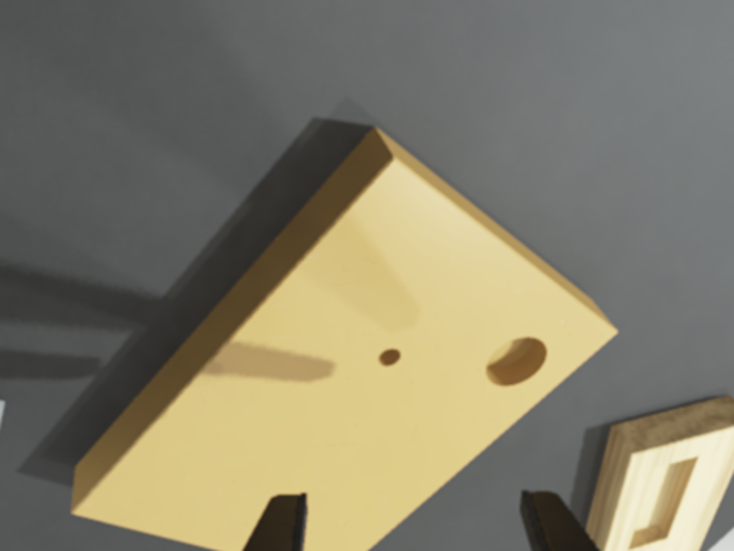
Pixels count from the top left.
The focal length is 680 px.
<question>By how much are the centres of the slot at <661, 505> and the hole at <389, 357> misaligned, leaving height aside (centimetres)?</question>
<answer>about 15.1 cm</answer>
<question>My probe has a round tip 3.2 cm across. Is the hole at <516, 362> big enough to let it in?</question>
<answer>no</answer>
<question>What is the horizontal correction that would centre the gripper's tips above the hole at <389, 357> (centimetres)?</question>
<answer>about 1.0 cm</answer>
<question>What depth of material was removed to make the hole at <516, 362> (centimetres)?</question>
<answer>about 0.8 cm</answer>
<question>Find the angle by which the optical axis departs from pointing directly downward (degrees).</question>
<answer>about 39°</answer>
